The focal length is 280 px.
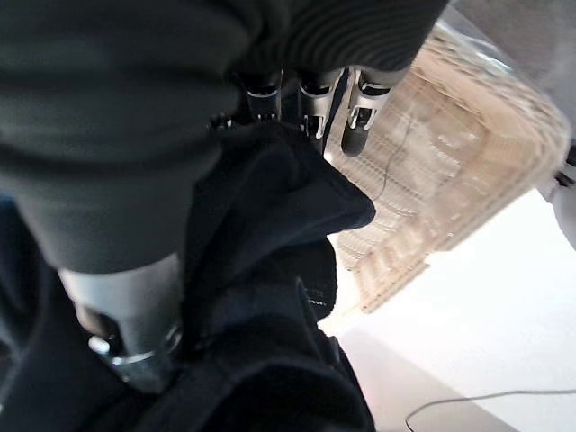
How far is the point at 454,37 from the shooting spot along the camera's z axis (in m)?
0.194

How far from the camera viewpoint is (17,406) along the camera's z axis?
2.90 inches

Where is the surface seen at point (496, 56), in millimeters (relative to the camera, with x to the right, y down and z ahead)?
(154, -120, 196)

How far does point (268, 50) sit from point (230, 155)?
3.5cm

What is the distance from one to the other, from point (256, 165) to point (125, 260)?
0.182 feet

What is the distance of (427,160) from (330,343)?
11.10 inches

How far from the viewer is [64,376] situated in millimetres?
78

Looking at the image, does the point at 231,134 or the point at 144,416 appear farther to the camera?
the point at 231,134

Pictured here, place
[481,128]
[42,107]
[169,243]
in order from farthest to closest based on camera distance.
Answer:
[481,128], [169,243], [42,107]

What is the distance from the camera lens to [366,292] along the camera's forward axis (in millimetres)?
363

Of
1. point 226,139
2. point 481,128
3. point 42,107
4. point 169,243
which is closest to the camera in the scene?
point 42,107

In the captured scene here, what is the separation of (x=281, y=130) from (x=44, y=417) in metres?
0.116

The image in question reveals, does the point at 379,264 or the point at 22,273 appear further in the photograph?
the point at 379,264

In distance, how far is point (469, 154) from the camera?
11.63 inches

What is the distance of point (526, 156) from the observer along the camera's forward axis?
232 millimetres

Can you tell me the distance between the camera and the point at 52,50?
0.040m

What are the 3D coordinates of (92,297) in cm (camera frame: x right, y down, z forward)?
(-4.3, 1.6, 6.7)

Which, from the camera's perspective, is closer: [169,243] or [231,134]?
[169,243]

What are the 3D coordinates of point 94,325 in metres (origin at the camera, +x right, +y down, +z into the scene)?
(-0.045, 0.024, 0.072)

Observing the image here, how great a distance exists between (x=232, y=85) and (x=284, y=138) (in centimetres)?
5.1

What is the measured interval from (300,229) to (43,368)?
0.087m

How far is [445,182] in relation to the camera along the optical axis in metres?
0.315

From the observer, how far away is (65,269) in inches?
2.45
